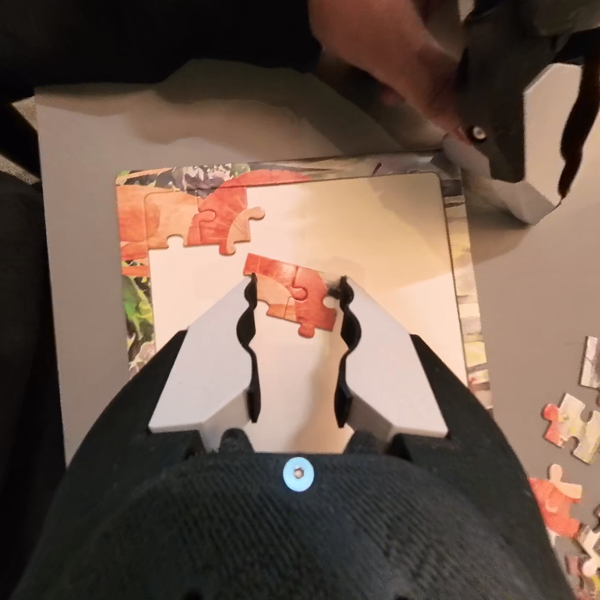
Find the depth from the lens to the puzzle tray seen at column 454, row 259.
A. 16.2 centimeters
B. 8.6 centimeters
A.
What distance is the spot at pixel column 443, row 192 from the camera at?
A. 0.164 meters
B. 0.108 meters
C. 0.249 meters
A.
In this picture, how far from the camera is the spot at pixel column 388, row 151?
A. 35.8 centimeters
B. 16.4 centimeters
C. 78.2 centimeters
B.
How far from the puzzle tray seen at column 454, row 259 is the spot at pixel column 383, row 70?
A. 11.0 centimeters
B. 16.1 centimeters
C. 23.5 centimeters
A.
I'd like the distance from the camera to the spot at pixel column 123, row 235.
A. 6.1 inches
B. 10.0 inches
A.
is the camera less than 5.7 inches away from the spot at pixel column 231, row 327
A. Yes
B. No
A.
